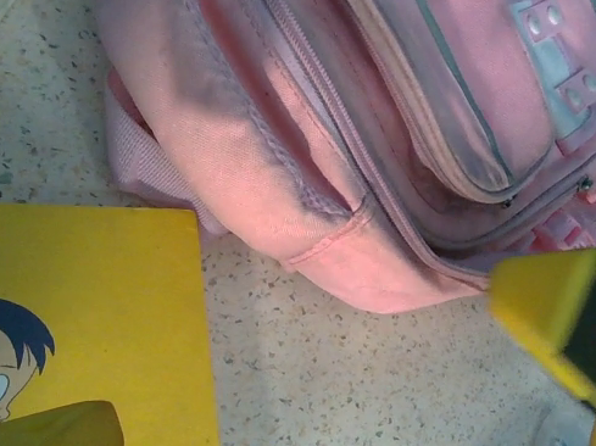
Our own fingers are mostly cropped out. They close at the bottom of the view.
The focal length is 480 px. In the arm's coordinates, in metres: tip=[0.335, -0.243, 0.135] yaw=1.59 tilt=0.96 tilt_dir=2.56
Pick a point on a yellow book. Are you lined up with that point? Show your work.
Yellow book: pixel (81, 299)
Where the gripper would land if it went straight down: (173, 408)
Error right in the image ≈ -0.035 m
Error up in the image ≈ 0.037 m
Image right, in the arm's axes = (cos(yaw), sin(yaw)) = (cos(1.59), sin(1.59)) = (-0.019, 1.000)
Image up, in the arm's axes = (-sin(yaw), cos(yaw)) = (-1.000, -0.019)
Move = error right × image right + error up × image up = -0.035 × (-0.019, 1.000) + 0.037 × (-1.000, -0.019) = (-0.036, -0.036) m
New position = tip + move = (0.335, -0.243) + (-0.036, -0.036) = (0.299, -0.279) m
Length of the move = √((-0.036)² + (-0.036)²) = 0.051 m
Lined up (within 0.02 m)? 0.051 ≥ 0.02, so no
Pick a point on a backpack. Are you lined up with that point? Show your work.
Backpack: pixel (397, 127)
Where the gripper would land if it went straight down: (173, 408)
Error right in the image ≈ 0.076 m
Error up in the image ≈ 0.125 m
Image right, in the arm's axes = (cos(yaw), sin(yaw)) = (cos(1.59), sin(1.59)) = (-0.019, 1.000)
Image up, in the arm's axes = (-sin(yaw), cos(yaw)) = (-1.000, -0.019)
Move = error right × image right + error up × image up = 0.076 × (-0.019, 1.000) + 0.125 × (-1.000, -0.019) = (-0.126, 0.074) m
New position = tip + move = (0.335, -0.243) + (-0.126, 0.074) = (0.209, -0.169) m
Length of the move = √((-0.126)² + 0.074²) = 0.146 m
Lined up (within 0.02 m)? 0.146 ≥ 0.02, so no
